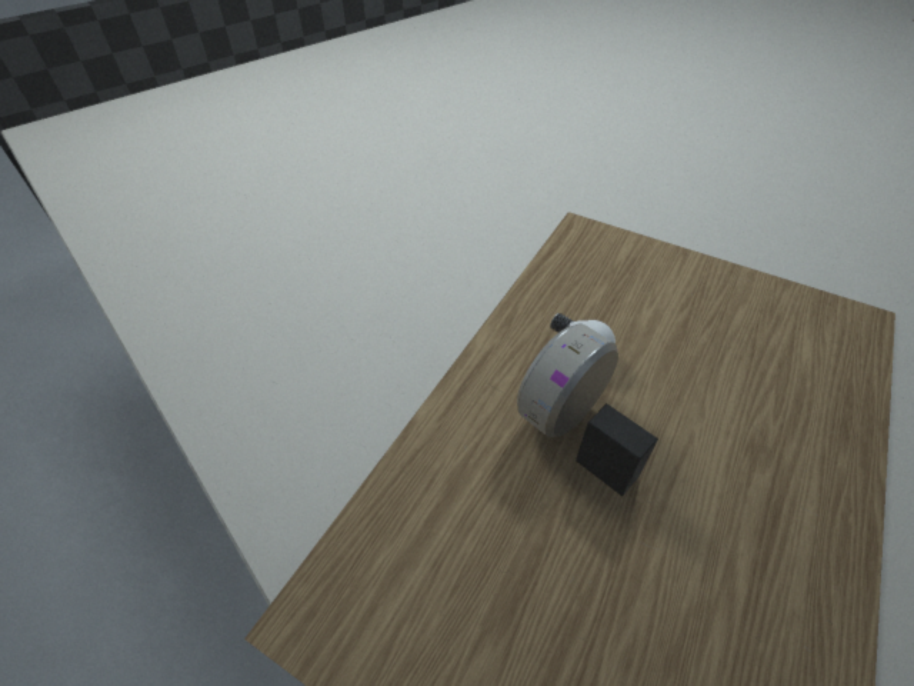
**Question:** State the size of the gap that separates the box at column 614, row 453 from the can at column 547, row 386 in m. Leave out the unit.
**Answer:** 0.018

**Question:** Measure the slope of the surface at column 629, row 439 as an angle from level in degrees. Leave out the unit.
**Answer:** 1

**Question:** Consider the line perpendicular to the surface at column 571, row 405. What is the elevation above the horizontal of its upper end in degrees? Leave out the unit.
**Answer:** 1

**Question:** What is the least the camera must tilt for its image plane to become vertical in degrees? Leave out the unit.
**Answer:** 48

